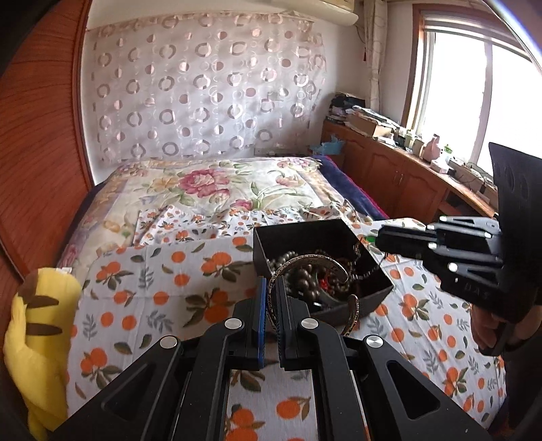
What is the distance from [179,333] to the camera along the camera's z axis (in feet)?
0.619

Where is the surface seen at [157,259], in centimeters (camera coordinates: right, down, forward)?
(-16.1, 4.1, 26.4)

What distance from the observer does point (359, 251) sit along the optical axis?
0.811 ft

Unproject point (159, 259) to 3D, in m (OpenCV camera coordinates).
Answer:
(-0.158, 0.040, 0.265)

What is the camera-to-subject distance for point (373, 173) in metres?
1.539

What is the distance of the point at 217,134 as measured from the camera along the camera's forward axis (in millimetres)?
1793

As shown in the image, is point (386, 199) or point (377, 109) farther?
point (377, 109)

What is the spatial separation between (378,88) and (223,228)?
2073 millimetres

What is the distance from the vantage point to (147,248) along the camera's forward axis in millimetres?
275

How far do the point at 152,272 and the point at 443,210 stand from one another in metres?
1.464

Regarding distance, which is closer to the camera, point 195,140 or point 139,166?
point 139,166

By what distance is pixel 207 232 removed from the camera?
68.2 cm

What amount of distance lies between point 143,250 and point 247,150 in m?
1.921

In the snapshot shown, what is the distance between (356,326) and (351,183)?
43.86 inches

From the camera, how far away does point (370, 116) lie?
1.443 m

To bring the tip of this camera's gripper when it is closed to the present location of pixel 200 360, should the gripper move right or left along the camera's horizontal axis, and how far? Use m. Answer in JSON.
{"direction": "left", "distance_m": 0.022}

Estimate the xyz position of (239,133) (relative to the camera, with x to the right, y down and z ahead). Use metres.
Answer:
(-0.302, -0.944, 1.857)

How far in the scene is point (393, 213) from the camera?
55.49 inches

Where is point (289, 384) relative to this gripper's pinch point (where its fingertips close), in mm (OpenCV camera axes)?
(18, 112, 29)

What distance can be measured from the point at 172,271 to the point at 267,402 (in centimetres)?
19.6

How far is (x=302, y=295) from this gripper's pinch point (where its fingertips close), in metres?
0.082

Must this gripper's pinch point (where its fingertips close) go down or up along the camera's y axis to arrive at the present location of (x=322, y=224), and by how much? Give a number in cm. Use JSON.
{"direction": "up", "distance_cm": 4.3}

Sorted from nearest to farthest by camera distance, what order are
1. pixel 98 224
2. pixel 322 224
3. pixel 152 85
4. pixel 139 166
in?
1. pixel 322 224
2. pixel 98 224
3. pixel 139 166
4. pixel 152 85

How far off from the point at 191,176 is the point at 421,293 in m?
1.127

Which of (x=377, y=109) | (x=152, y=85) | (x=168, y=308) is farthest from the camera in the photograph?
(x=377, y=109)

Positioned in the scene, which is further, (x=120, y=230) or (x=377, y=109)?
(x=377, y=109)

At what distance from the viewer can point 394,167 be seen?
1.322 m
